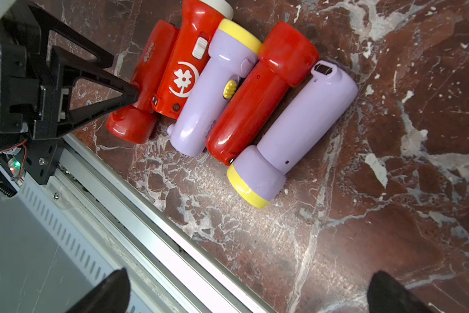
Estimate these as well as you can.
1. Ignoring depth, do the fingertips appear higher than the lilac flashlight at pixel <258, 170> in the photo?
no
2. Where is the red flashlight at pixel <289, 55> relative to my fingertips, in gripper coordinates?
3.2 cm to the right / 6.0 cm up / 13.5 cm forward
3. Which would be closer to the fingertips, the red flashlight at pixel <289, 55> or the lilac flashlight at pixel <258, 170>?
the lilac flashlight
